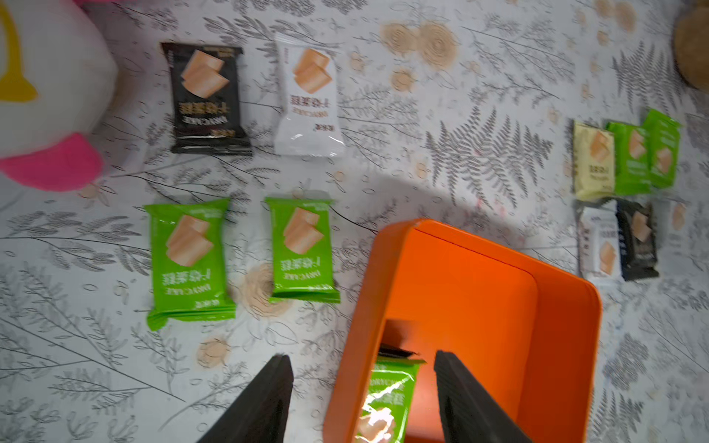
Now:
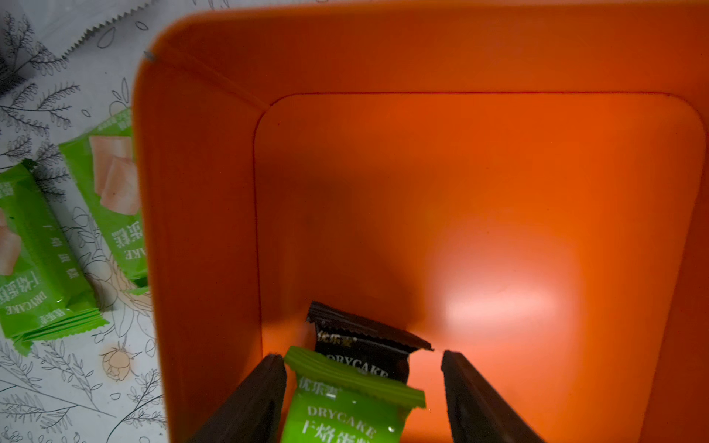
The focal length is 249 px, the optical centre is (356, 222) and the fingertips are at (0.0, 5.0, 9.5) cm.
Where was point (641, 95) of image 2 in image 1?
[520, 269]
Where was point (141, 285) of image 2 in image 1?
[275, 296]
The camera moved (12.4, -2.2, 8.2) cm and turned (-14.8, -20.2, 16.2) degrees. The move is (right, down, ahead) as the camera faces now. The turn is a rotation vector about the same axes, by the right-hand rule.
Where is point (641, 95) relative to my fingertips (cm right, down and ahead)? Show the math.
Same point in image 1: (520, 269)
Lens distortion: small, but non-square pixels can throw off triangulation
Estimated depth ≈ 9.6 cm
Right of the camera ≈ 11.1 cm
Down from the camera ≈ -4.6 cm
From the fingertips = (right, down, depth) - fingertips = (11.1, -4.6, 9.6) - (0.0, 5.0, 9.5) = (11.1, -9.6, 0.1) cm
Would closing now pinch that exact spot? no
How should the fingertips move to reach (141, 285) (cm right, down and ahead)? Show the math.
Same point in image 1: (275, 296)
Lens distortion: small
Without the rotation = (275, 296) rotated by (14.8, 20.2, -16.2) degrees = (379, 234)
Disparity in x = 379 - 141 = 238 px
Pixels from centre = 379 - 356 = 23 px
Depth = (focal length × move right - pixels from centre × move ahead) / disparity = (249 × 12.4 - 23 × 8.2) / 238 = (3087.6 - 188.6) / 238 = 2899 / 238 = 12.2 cm
Right of the camera ≈ -10.6 cm
Down from the camera ≈ 2.9 cm
From the fingertips = (right, down, depth) - fingertips = (-10.6, 2.9, 12.2) - (0.0, 5.0, 9.5) = (-10.6, -2.1, 2.7) cm
Would closing now pinch that exact spot? no
